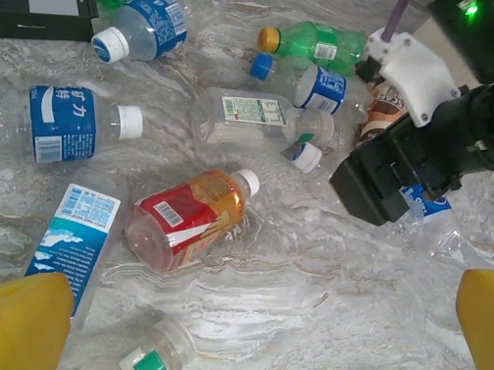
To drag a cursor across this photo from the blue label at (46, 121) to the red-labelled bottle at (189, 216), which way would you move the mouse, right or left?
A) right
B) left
A
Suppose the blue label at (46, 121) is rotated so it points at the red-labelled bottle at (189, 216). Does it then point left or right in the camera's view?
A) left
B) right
B
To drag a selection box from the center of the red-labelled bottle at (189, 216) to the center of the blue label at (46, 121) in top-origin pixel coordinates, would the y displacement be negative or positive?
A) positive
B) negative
B
